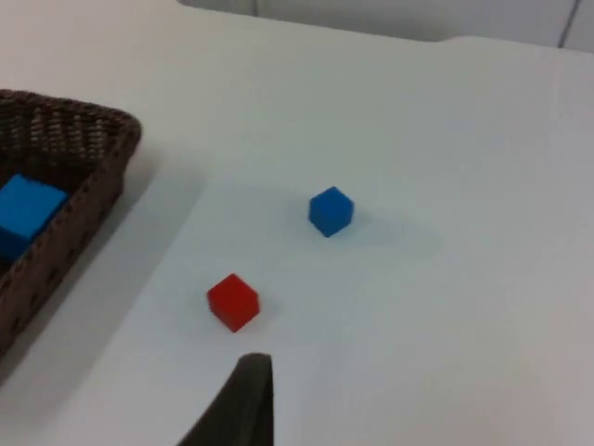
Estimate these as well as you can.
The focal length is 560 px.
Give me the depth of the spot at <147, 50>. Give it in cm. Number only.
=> 70.9
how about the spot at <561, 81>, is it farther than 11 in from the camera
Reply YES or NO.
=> YES
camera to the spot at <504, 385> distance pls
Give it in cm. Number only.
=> 41.1
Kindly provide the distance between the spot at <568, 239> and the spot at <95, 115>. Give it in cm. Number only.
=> 43.7
